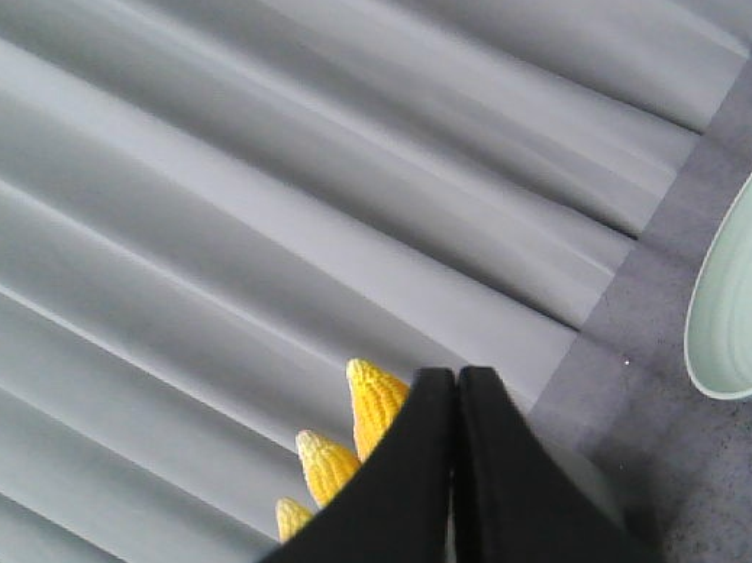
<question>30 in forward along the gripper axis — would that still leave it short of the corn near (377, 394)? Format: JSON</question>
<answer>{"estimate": false}</answer>
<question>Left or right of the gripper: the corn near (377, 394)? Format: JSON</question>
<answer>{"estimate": "left"}</answer>
